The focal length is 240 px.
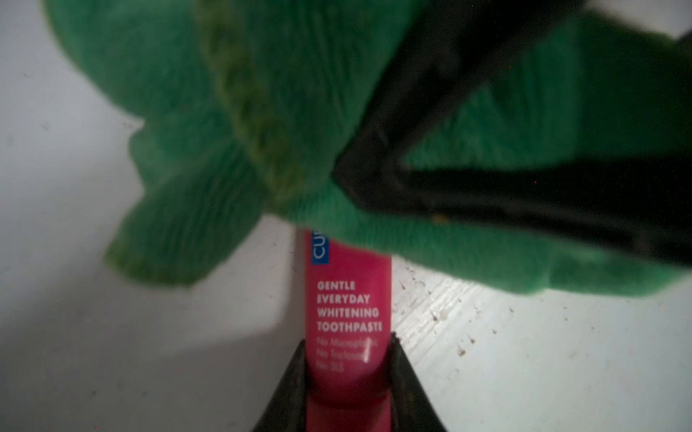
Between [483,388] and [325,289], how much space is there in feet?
0.26

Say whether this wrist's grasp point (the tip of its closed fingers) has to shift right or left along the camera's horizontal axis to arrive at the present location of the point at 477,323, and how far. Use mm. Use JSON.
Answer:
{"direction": "right", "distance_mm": 57}

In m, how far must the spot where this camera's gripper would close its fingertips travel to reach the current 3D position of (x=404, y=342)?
0.03

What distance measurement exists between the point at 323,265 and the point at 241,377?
0.05 m

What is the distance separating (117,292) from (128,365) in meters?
0.03

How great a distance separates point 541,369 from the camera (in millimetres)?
102

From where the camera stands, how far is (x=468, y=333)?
102mm

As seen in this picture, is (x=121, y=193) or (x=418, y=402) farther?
(x=121, y=193)

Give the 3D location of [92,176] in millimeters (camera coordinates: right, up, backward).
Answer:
(-102, 13, -97)

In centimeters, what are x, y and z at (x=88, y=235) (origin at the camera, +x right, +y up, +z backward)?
(-10.0, -0.9, -9.4)

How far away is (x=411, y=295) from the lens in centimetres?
10.3

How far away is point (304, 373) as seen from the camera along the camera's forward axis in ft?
0.26

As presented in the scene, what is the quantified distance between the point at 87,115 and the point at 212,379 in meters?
0.11

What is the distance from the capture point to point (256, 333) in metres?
0.10

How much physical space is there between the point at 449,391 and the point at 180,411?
4.10 inches

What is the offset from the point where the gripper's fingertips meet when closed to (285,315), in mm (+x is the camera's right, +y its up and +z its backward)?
(-24, 11, -3)

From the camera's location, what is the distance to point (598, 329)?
107 millimetres

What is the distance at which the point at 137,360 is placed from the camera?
0.296 feet

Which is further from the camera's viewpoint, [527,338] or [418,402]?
[527,338]

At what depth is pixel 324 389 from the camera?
0.262 feet

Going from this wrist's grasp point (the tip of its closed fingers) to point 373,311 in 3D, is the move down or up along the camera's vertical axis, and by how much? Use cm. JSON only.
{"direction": "up", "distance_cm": 1.8}

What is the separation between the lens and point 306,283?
9.0 centimetres

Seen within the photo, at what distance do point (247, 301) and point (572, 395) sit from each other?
141mm

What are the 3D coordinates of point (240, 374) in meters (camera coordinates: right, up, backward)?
(-0.040, -0.059, -0.093)
